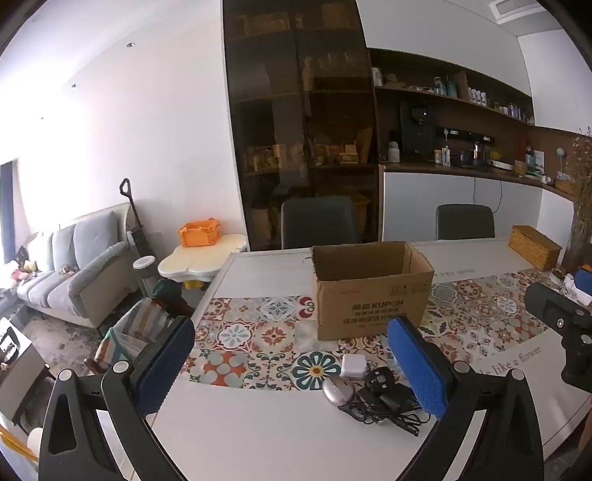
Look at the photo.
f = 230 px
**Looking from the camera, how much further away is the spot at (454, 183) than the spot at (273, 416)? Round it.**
34 in

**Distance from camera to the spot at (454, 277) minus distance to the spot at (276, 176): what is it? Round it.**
-31 in

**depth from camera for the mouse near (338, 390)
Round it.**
12 in

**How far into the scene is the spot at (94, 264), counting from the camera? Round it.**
51 in

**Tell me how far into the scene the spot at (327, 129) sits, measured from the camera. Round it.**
50 in

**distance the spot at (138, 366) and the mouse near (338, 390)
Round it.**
13 in

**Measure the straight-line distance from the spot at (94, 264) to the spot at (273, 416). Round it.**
71 in

